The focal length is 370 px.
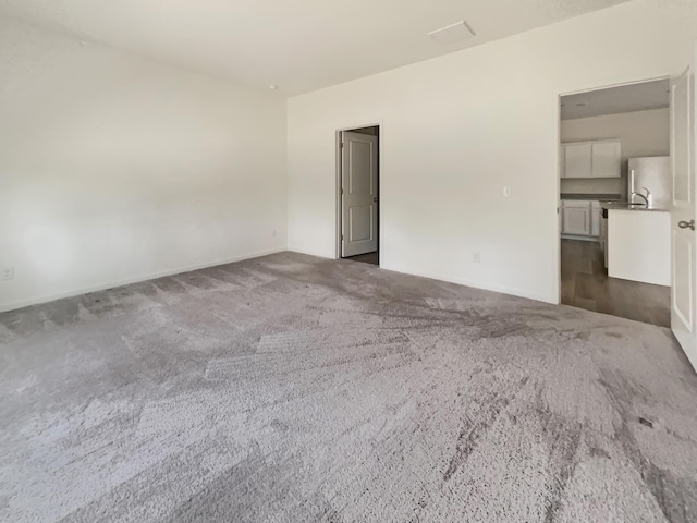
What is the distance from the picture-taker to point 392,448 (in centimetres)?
166

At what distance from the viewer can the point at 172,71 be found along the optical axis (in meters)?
4.70

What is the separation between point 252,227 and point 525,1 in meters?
4.55

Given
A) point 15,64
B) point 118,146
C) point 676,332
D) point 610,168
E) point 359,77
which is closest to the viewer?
point 676,332

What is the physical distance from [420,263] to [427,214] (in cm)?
65

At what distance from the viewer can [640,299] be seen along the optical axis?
3820 millimetres

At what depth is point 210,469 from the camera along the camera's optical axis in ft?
5.07

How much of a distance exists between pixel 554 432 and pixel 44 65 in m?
5.27

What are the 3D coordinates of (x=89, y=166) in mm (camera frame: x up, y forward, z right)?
(1069, 4098, -2901)

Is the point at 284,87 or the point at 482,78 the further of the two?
the point at 284,87

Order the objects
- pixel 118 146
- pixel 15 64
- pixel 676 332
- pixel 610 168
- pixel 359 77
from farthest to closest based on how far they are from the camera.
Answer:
pixel 610 168 → pixel 359 77 → pixel 118 146 → pixel 15 64 → pixel 676 332

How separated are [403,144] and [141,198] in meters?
3.41

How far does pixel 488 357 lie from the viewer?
2523 millimetres

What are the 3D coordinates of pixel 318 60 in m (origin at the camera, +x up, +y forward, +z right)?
(2.46, 4.48, -0.37)

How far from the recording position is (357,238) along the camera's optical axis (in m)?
6.38

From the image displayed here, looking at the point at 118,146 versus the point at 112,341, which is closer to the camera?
the point at 112,341

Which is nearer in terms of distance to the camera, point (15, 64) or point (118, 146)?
point (15, 64)

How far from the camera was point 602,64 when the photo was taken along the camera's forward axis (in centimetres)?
323

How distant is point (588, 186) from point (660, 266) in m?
4.57

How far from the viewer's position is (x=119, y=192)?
4.37 metres

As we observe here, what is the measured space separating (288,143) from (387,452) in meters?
5.74

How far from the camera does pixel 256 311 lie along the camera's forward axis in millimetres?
3545

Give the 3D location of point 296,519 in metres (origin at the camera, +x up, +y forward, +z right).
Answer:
(-0.91, 1.30, -0.18)
